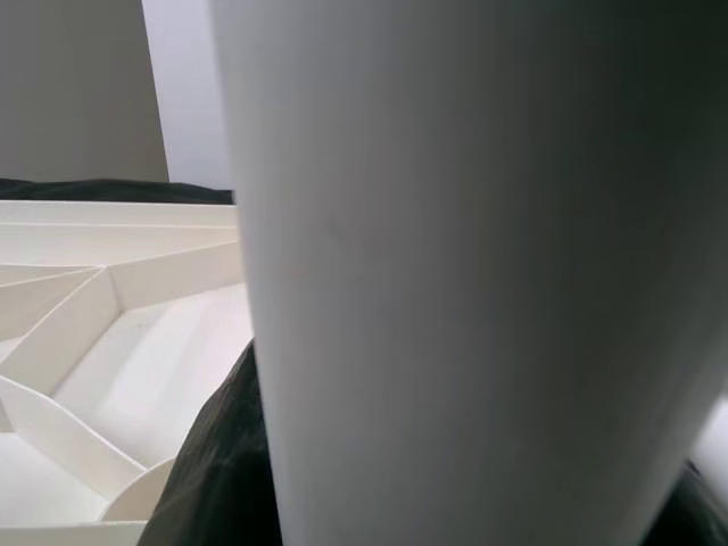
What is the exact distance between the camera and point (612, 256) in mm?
51

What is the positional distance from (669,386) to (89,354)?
315 millimetres

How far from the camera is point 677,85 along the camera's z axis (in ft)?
0.152

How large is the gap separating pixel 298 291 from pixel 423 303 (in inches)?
0.70

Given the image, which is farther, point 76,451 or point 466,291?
point 76,451

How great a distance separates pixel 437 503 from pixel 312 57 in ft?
0.191

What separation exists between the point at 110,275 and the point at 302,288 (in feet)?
1.049

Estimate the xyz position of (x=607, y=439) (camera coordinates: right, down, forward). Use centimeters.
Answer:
(3.2, 2.3, 6.1)

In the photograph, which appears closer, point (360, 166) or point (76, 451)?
point (360, 166)

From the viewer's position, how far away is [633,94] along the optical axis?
46 mm

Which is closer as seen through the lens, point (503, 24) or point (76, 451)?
point (503, 24)

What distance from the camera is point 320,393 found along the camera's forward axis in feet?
0.205

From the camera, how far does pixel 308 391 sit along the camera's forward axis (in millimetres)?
64

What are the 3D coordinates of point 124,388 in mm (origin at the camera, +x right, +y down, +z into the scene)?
(-136, 69, 260)

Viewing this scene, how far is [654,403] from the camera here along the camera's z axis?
0.064m

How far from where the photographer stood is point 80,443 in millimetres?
208

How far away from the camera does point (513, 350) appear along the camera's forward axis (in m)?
0.055
